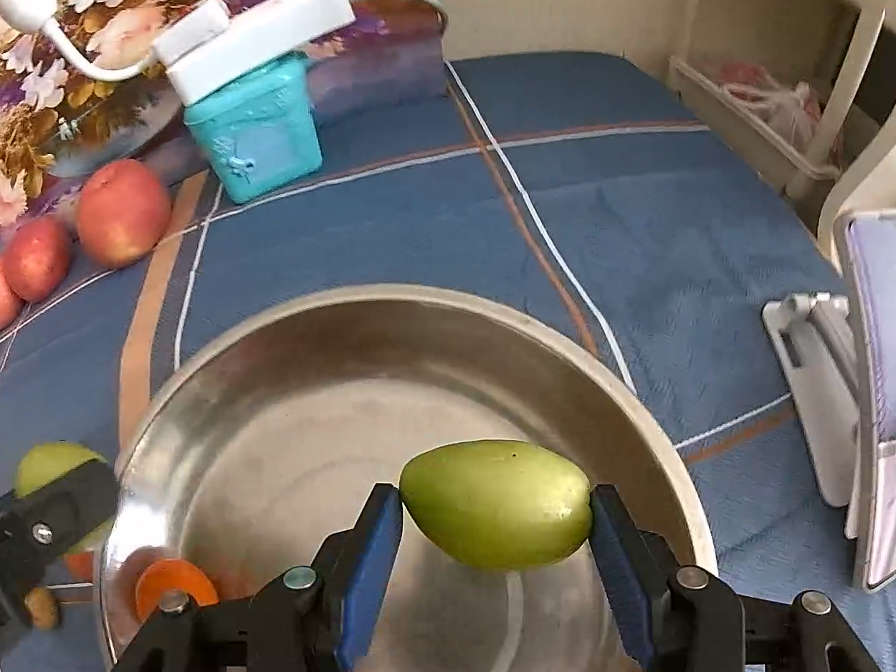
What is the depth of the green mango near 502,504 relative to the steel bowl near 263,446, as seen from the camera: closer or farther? closer
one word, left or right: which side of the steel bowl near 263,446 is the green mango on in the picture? right
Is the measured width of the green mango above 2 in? No.
